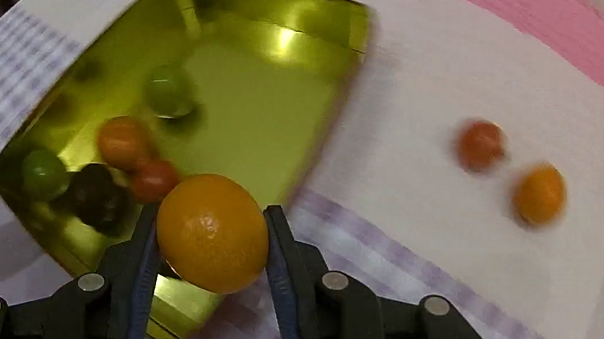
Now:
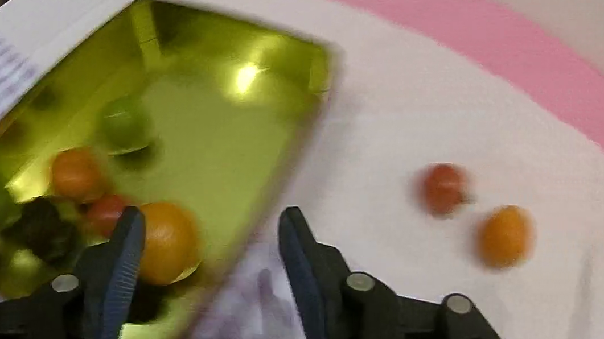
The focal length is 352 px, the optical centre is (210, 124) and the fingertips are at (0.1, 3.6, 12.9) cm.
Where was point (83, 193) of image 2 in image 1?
[130, 159]
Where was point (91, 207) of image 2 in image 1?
[137, 174]
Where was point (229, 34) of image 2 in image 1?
out of view
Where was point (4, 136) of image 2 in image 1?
[50, 109]
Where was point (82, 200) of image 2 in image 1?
[129, 166]
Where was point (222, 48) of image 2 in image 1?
[260, 12]
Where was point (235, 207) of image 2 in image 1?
[280, 167]
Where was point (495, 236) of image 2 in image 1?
[530, 194]
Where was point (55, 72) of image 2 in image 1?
[96, 45]
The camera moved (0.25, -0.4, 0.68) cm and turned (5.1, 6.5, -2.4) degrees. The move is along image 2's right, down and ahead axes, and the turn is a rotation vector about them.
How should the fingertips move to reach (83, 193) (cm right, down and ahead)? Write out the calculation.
Match in image 1: (130, 159)
Lens distortion: small
Without the rotation = (130, 159) rotated by (-5.1, -6.5, 2.4) degrees = (83, 188)
Disparity in y = 188 - 193 = -5 px, too small to triangulate
Estimated depth ≈ 19.7 cm
Right of the camera ≈ -7.6 cm
Down from the camera ≈ 4.1 cm
From the fingertips = (right, down, depth) - fingertips = (-7.6, 4.1, 19.7) - (0.1, 3.6, 12.9) = (-7.7, 0.5, 6.8) cm
Would closing now pinch that exact spot? no
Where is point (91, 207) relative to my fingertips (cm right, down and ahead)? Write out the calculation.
Match in image 1: (137, 174)
Lens distortion: small
Without the rotation = (137, 174) rotated by (-5.1, -6.5, 2.4) degrees = (90, 204)
Disparity in y = 204 - 207 = -3 px, too small to triangulate
Estimated depth ≈ 18.5 cm
Right of the camera ≈ -6.7 cm
Down from the camera ≈ 4.7 cm
From the fingertips = (right, down, depth) - fingertips = (-6.7, 4.7, 18.5) - (0.1, 3.6, 12.9) = (-6.8, 1.1, 5.6) cm
Would closing now pinch that exact spot? no
